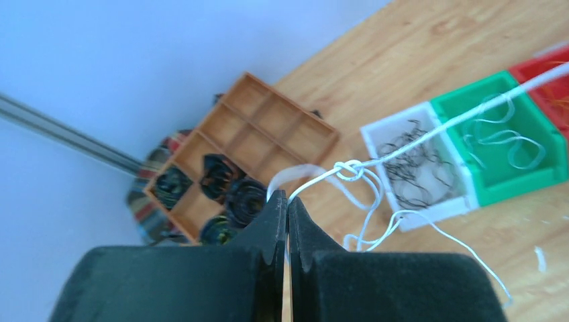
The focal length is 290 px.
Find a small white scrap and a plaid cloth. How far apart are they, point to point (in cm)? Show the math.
Small white scrap: at (542, 264), depth ≈ 40.2 cm
Plaid cloth: at (157, 227), depth ≈ 62.5 cm
Offset across the image ≈ 64.2 cm
Depth offset = 62.5 − 40.2 = 22.3 cm
Straight-line distance = √(offset across the image² + depth offset²) = √(64.2² + 22.3²) = 68.0 cm
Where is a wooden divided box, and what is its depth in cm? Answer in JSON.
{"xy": [257, 129], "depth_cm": 61.7}
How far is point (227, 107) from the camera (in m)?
0.657
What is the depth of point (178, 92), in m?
0.640
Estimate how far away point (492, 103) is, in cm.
47.4
